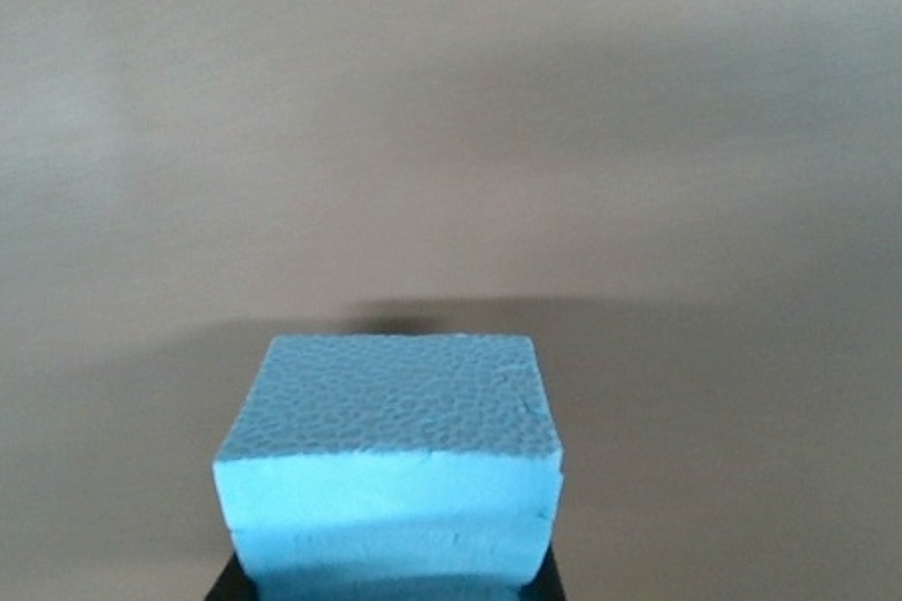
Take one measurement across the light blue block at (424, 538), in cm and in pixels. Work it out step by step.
Real size ≈ 5.0 cm
Opposite edges: (234, 538), (548, 538)
Size in the image = 548 - 234 = 314 px
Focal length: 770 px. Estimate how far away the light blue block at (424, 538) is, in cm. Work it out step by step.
Depth = focal length × real size / size in the image = 770 × 5.0 / 314 = 12.3 cm
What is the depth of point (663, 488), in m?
0.228
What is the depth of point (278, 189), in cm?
20.3
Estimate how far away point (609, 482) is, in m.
0.227
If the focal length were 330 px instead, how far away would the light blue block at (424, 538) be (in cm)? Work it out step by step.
Depth = focal length × real size / size in the image = 330 × 5.0 / 314 = 5.3 cm
